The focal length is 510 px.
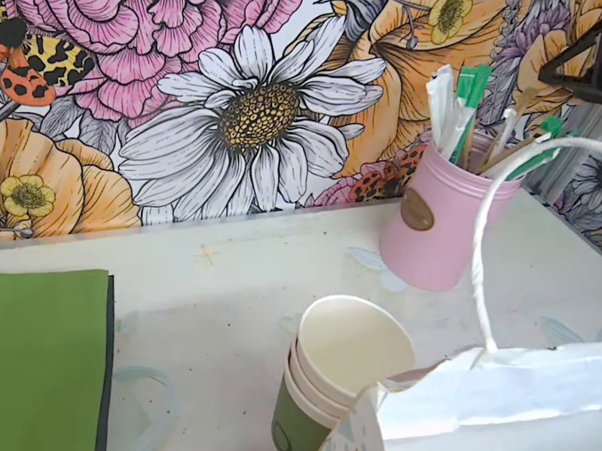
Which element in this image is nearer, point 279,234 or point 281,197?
point 279,234

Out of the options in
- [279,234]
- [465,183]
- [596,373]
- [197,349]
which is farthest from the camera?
[279,234]

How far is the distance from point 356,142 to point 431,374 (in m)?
0.544

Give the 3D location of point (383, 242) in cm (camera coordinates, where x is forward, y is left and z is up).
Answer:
(70.6, -10.0, -2.3)

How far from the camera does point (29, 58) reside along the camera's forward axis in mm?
462

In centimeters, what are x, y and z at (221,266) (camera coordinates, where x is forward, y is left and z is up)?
(60.7, 10.0, -4.7)

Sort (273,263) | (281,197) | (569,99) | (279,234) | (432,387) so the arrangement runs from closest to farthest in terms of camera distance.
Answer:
1. (432,387)
2. (273,263)
3. (279,234)
4. (281,197)
5. (569,99)

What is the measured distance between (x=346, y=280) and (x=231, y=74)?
269 mm

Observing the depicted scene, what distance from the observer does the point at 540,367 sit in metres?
0.242

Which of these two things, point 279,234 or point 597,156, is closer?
point 279,234

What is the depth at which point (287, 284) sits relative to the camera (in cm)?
61.5

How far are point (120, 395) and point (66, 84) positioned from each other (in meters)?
0.298

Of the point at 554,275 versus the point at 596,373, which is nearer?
the point at 596,373

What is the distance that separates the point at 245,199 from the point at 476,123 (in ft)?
1.205

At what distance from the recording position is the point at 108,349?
1.314ft

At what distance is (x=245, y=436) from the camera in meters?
0.452

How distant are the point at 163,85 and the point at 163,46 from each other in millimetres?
40

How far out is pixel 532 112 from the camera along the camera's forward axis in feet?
2.859

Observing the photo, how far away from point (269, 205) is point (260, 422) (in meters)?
0.331

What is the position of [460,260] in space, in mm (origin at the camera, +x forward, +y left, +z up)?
(659, -182, -42)

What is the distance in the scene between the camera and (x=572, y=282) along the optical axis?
774 mm

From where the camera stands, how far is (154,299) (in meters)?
0.539

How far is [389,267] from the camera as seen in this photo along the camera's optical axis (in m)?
0.689
